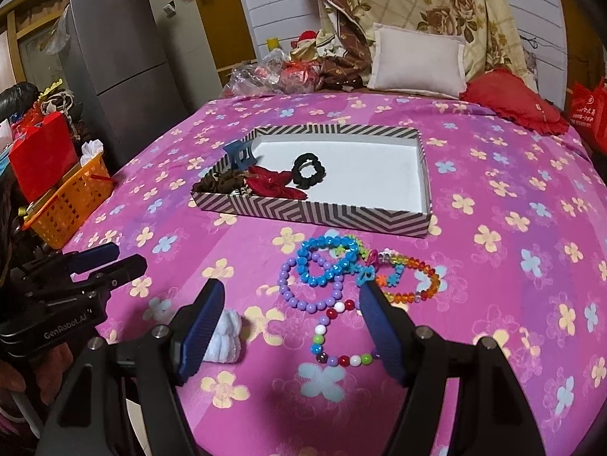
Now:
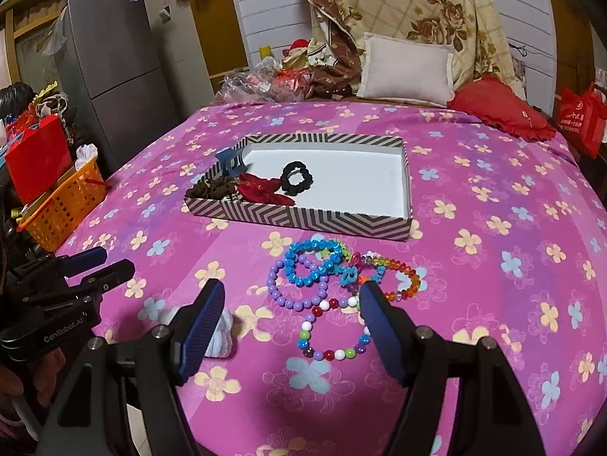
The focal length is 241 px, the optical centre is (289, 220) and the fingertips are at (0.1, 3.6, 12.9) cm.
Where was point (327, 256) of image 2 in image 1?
[342, 254]
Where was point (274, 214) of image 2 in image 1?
[286, 209]
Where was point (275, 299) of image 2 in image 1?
[286, 300]
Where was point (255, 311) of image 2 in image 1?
[265, 312]
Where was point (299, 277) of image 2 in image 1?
[312, 277]
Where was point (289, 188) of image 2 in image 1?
[301, 181]
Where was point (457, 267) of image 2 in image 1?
[477, 265]
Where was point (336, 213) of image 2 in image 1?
[351, 207]
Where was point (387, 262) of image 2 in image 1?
[406, 260]
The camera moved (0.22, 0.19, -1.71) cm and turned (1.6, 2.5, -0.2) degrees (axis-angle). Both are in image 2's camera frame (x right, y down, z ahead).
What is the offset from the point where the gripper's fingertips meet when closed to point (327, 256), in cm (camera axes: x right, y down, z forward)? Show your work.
Match in image 1: (342, 254)
Lens distortion: small
With the camera's turn undone = (342, 254) rotated by (-1.6, -2.5, 0.2) degrees = (331, 261)
Disparity in y = 261 - 256 = 5 px, too small to triangulate
Depth ≈ 26.2 cm
Right of the camera = (x - centre x) × depth / focal length = (327 - 289) × 26.2 / 241 = 4.1 cm
Down from the camera = (y - centre y) × depth / focal length = (256 - 220) × 26.2 / 241 = 3.9 cm
Offset = (right, down, depth) - fingertips = (4.1, 3.9, 26.2) - (0.1, 3.6, 12.9) = (4.0, 0.3, 13.3) cm
Would closing now pinch that exact spot? no
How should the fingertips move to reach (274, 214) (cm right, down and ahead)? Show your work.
Match in image 1: (286, 209)
Lens distortion: small
With the camera's turn undone = (286, 209) rotated by (-1.6, -2.5, 0.2) degrees = (276, 216)
Disparity in x = 276 - 274 = 2 px, too small to triangulate
Depth ≈ 30.7 cm
Right of the camera = (x - centre x) × depth / focal length = (274 - 289) × 30.7 / 241 = -1.9 cm
Down from the camera = (y - centre y) × depth / focal length = (214 - 220) × 30.7 / 241 = -0.8 cm
Offset = (right, down, depth) - fingertips = (-1.9, -0.8, 30.7) - (0.1, 3.6, 12.9) = (-2.0, -4.4, 17.8) cm
Would closing now pinch that exact spot? no
